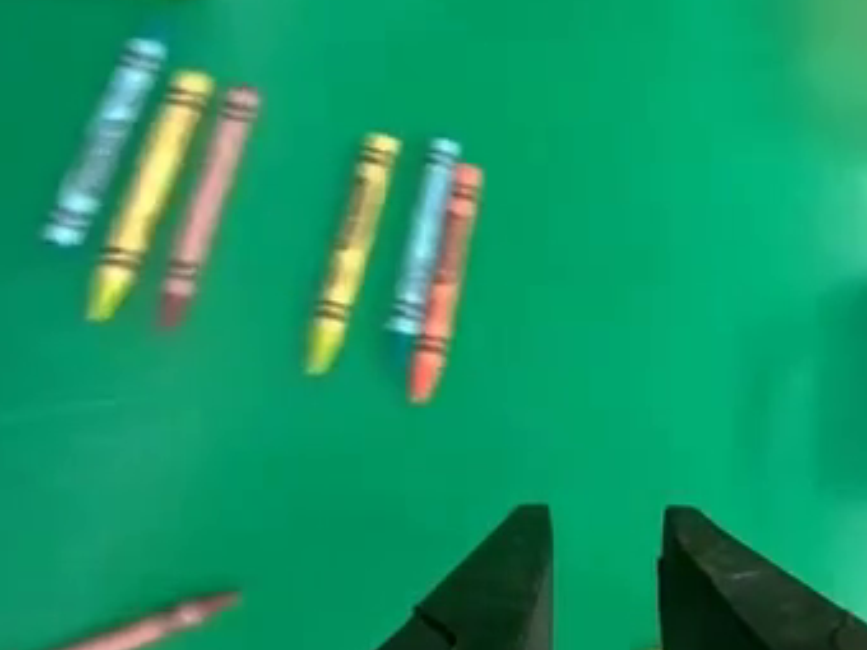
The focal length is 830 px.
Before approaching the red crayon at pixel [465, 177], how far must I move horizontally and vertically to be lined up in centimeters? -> 4.1 centimeters to the left; 2.8 centimeters up
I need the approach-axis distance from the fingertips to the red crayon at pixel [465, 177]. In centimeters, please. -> 22.8 centimeters
